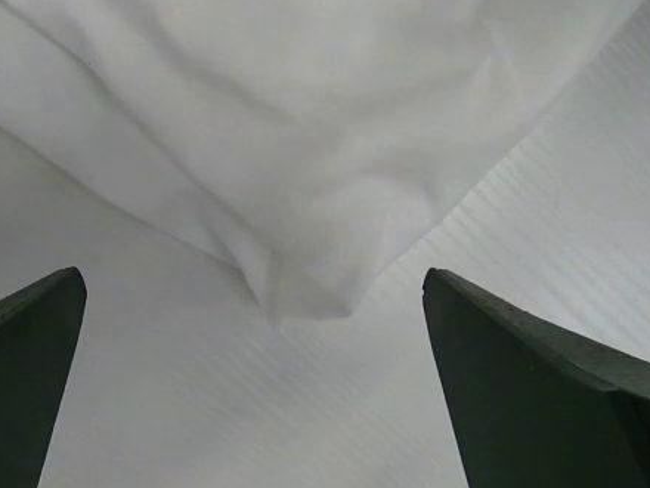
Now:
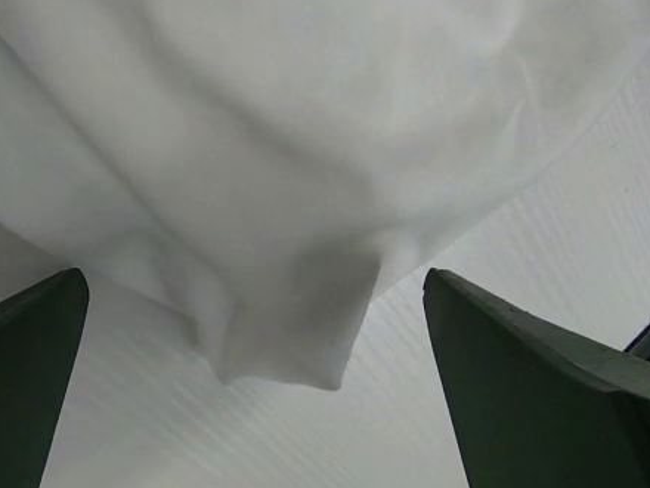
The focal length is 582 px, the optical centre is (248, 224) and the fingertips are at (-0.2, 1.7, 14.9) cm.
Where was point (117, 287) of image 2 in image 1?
[184, 246]
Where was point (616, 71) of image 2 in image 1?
[593, 18]
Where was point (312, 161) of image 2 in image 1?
[296, 122]
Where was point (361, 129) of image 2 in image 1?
[334, 91]
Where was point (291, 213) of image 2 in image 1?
[290, 167]
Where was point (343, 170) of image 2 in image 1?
[323, 127]
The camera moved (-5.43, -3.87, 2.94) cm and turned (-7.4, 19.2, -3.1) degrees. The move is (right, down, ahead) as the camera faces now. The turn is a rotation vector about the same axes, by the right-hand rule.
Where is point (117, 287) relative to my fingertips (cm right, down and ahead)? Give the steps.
In image 1: (184, 246)
Lens distortion: small
Corrected for the turn = (184, 246) rotated by (7.4, -19.2, 3.1) degrees = (-29, 159)
Disparity in x = -29 - 117 = -146 px
Pixels from centre = -29 - 248 = -277 px
Depth = (focal length * move right - pixels from centre * move ahead) / disparity = (582 * (-5.43) - (-277) * 2.94) / (-146) = (-3160.26 - (-814.38)) / (-146) = -2345.88 / (-146) = 16.1 cm
Right of the camera = (x - centre x) * depth / focal length = (117 - 248) * 16.1 / 582 = -3.6 cm
Down from the camera = (y - centre y) * depth / focal length = (287 - 224) * 16.1 / 582 = 1.7 cm
From the fingertips = (right, down, depth) - fingertips = (-3.6, 1.7, 16.1) - (-0.2, 1.7, 14.9) = (-3.4, 0.0, 1.2) cm
Between the fingers? maybe
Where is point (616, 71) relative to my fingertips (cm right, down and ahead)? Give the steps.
In image 1: (593, 18)
Lens distortion: small
Corrected for the turn = (593, 18) rotated by (7.4, -19.2, 3.1) degrees = (387, -25)
Disparity in x = 387 - 616 = -229 px
Pixels from centre = 387 - 248 = 139 px
Depth = (focal length * move right - pixels from centre * move ahead) / disparity = (582 * (-5.43) - 139 * 2.94) / (-229) = (-3160.26 - 408.66) / (-229) = -3568.92 / (-229) = 15.6 cm
Right of the camera ~ 10.2 cm
Down from the camera ~ -4.2 cm
From the fingertips = (right, down, depth) - fingertips = (10.2, -4.2, 15.6) - (-0.2, 1.7, 14.9) = (10.4, -5.9, 0.7) cm
Between the fingers? no
